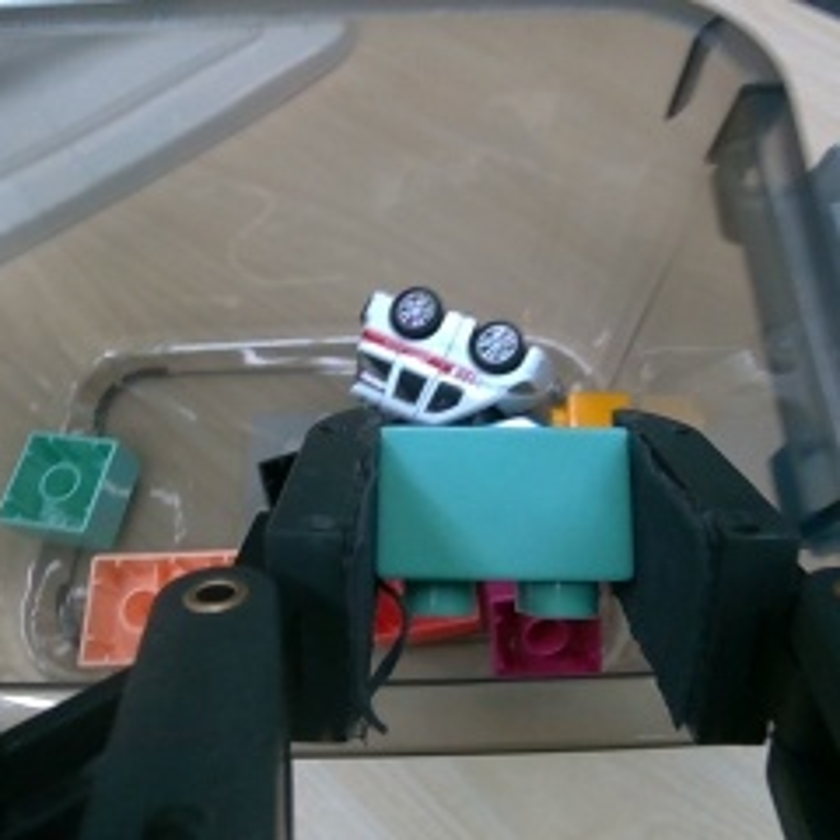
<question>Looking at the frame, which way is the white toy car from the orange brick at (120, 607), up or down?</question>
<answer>up</answer>
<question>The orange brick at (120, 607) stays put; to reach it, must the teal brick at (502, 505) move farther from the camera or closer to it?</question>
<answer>farther</answer>
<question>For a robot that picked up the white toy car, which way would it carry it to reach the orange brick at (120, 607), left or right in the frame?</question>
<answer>left</answer>
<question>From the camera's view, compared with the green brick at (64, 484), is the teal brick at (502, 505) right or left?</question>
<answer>right</answer>
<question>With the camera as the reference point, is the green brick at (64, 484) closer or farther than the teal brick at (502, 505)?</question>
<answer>farther</answer>
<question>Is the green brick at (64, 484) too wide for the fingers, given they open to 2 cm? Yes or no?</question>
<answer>yes</answer>
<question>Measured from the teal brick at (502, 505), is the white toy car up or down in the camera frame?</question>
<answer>up</answer>
